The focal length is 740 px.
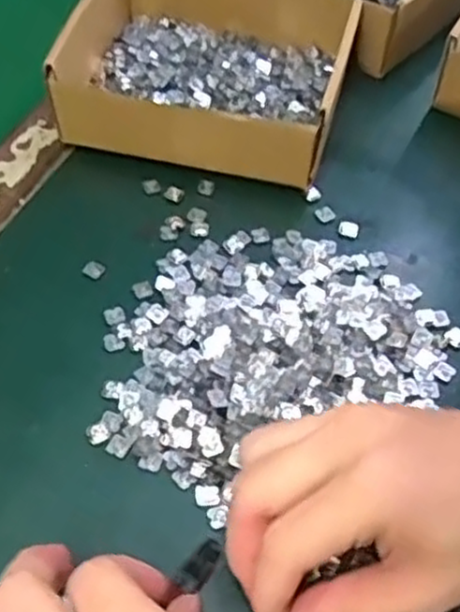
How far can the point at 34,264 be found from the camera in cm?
42.2

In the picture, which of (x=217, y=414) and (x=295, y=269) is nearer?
(x=217, y=414)

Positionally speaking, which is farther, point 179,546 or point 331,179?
point 331,179

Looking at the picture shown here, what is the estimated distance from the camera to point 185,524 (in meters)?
0.33

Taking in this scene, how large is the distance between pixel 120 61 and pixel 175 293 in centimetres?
18.4

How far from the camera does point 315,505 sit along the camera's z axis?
26.2 centimetres

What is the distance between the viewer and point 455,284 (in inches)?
16.69

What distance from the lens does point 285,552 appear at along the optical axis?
262mm

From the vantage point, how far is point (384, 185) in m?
0.47

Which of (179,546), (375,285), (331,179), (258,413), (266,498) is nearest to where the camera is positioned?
(266,498)

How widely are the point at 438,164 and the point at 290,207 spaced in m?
0.11

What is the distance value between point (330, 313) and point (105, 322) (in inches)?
4.77

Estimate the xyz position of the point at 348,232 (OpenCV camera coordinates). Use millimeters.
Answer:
(70, -43, 442)

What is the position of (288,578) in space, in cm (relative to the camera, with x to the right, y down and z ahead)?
(2.1, 9.9, 26.2)

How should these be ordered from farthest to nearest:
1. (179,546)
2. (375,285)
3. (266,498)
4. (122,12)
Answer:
1. (122,12)
2. (375,285)
3. (179,546)
4. (266,498)

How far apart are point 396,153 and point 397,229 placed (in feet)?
0.22

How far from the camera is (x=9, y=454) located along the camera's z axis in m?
0.35

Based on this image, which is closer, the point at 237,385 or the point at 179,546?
the point at 179,546

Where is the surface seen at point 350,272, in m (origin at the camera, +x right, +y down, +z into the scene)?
(0.069, -0.019, 0.424)

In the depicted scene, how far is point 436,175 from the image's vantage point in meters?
0.48

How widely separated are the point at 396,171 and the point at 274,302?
0.456 ft

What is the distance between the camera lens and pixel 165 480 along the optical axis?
346mm

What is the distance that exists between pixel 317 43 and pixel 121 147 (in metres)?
0.16
